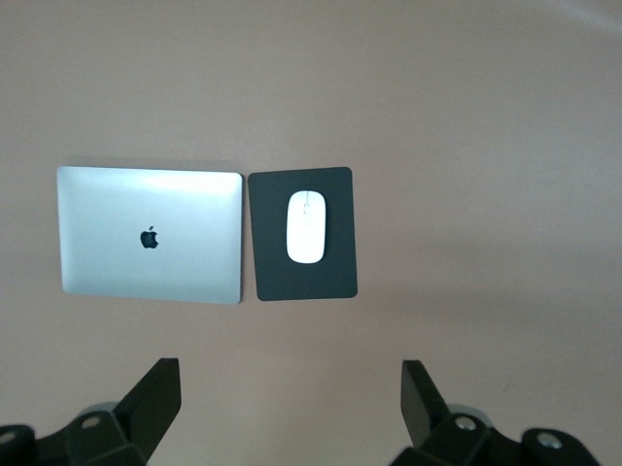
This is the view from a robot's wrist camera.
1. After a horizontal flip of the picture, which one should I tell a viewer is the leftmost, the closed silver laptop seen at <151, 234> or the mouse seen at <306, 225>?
the mouse
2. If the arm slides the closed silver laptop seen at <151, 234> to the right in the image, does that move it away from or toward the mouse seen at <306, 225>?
toward
